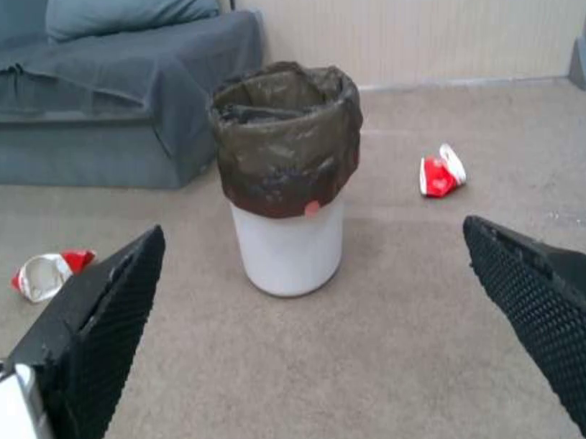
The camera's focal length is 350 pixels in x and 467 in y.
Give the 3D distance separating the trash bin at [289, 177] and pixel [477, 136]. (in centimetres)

86.8 cm

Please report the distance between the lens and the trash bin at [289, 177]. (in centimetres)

53.6 cm

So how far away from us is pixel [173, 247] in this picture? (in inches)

33.6 in

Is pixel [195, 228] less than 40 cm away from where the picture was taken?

no

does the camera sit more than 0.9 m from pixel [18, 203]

yes

